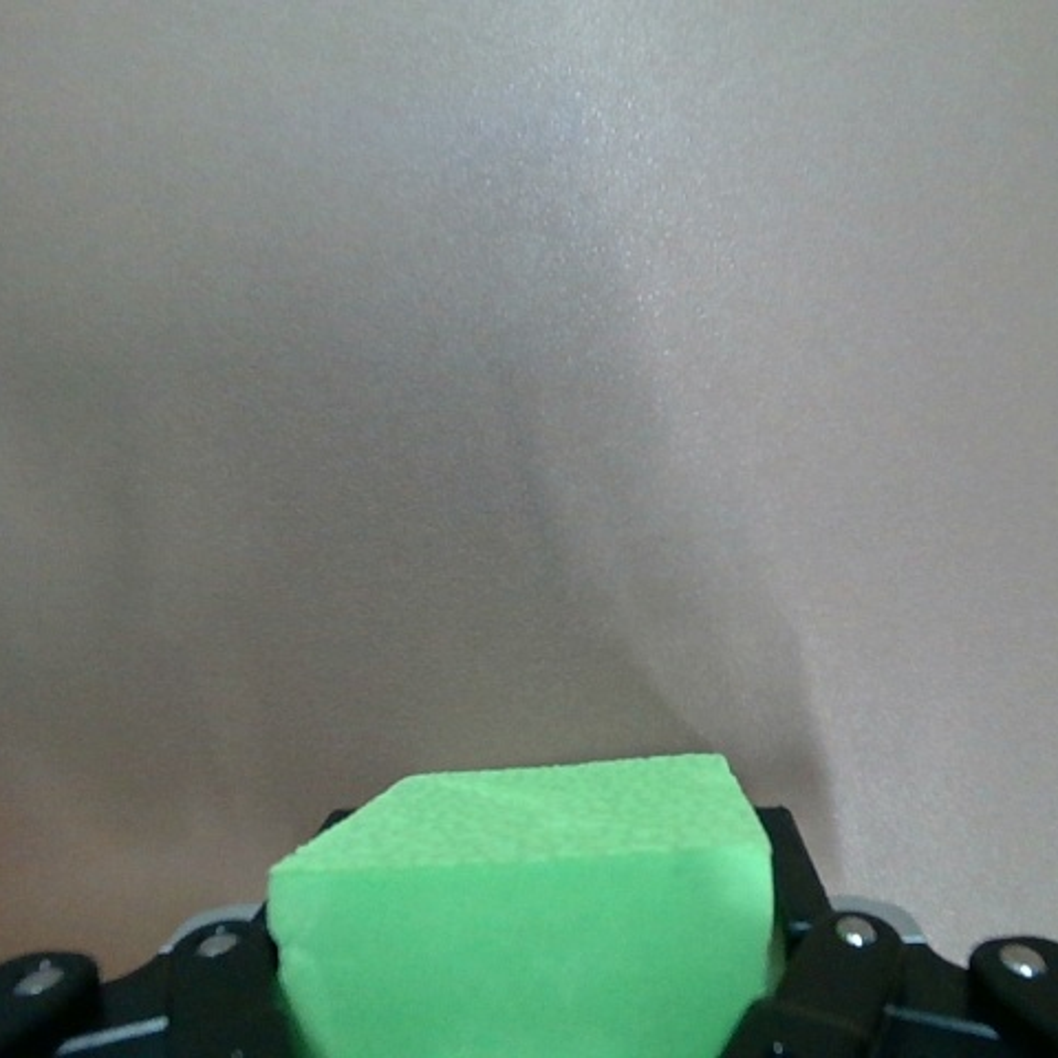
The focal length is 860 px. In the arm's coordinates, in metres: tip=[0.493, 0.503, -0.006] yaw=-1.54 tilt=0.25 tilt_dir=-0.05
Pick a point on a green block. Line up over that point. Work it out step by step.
Green block: pixel (521, 904)
Where the gripper would land: (563, 843)
Error right in the picture ~ -0.003 m
Error up in the picture ~ 0.007 m, after correcting for the viewing angle (in raw pixels, the point is below the landing spot)
Picture right, in the arm's axes = (cos(yaw), sin(yaw)) = (cos(-1.54), sin(-1.54)) = (0.031, -1.000)
Picture up, in the arm's axes = (-sin(yaw), cos(yaw)) = (1.000, 0.031)
Move = error right * picture right + error up * picture up = -0.003 * (0.031, -1.000) + 0.007 * (1.000, 0.031) = (0.007, 0.003) m
New position = tip + move = (0.493, 0.503) + (0.007, 0.003) = (0.500, 0.506) m
Length of the move = sqrt(0.007**2 + 0.003**2) = 0.008 m
Lined up already (within 0.02 m)? 0.008 < 0.02, so yes
